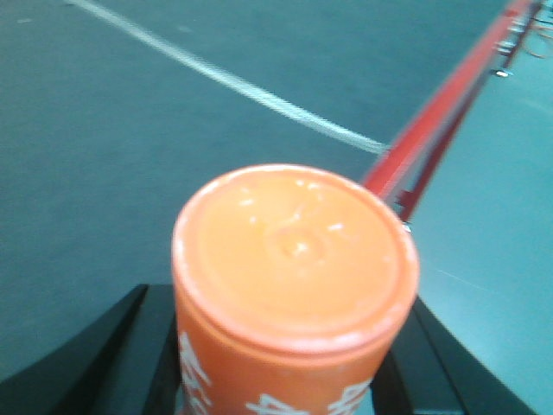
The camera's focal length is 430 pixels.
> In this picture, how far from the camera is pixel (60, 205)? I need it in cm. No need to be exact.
Estimated at 45cm.
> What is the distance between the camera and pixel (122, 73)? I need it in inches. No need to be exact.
Pixel (122, 73) sits about 25in away.
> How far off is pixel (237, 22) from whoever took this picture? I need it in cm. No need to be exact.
Roughly 77cm from the viewpoint.
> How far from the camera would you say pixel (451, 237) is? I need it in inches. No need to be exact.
73in.
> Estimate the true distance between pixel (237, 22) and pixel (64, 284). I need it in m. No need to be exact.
They're about 0.56m apart.
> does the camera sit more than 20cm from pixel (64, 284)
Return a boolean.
true
